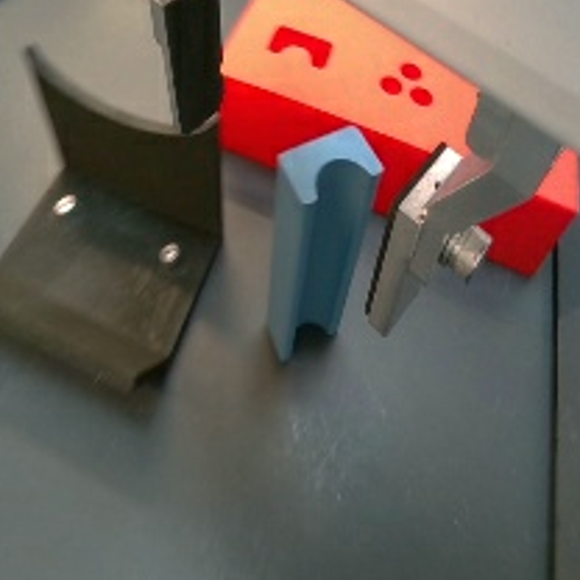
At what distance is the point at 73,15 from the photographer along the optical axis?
0.374 m

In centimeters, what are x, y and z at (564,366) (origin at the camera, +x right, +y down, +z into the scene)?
(15.4, 3.2, 25.4)

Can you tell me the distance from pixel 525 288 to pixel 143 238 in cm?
24.6

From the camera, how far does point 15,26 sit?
35.9cm

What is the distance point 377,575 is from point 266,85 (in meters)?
0.218

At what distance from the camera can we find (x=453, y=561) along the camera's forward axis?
0.214 m

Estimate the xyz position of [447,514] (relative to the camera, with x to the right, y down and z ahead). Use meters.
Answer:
(0.078, 0.084, 0.223)

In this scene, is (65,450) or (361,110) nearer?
(65,450)

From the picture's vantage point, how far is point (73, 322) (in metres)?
0.226

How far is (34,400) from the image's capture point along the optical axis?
8.82 inches

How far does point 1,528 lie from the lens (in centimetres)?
19.7

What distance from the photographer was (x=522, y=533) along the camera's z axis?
0.223 m

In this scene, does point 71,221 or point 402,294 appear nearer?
point 402,294

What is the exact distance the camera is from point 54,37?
35.8 cm

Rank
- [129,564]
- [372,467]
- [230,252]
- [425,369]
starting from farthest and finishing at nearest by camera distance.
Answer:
[230,252], [425,369], [372,467], [129,564]

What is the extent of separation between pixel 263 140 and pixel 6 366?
190 mm

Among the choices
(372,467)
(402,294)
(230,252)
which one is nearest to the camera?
(402,294)

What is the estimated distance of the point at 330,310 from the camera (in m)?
0.248

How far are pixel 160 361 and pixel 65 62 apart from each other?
238 millimetres

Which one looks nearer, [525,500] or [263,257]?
[525,500]

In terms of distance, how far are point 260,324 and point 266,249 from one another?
0.043 metres

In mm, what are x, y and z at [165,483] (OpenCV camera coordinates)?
(-62, 73, 214)

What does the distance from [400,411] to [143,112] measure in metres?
0.246
